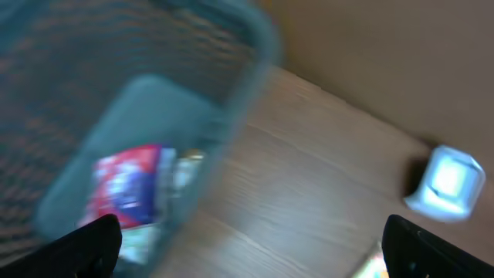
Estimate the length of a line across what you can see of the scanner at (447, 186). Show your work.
True size ~ 14.8 cm
Opposite edges: (431, 218), (464, 153)
Size in pixels = sqrt((464 - 431)**2 + (218 - 153)**2) = 73 px
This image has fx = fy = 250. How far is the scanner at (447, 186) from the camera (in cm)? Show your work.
Depth = focal length * true size / size in pixels = 250 * 14.8 / 73 = 50.7 cm
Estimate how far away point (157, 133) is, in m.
0.502
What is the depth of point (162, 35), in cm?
40.6
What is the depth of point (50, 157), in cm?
41.4
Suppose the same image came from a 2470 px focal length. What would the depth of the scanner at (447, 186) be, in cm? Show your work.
Depth = focal length * true size / size in pixels = 2470 * 14.8 / 73 = 500.8 cm
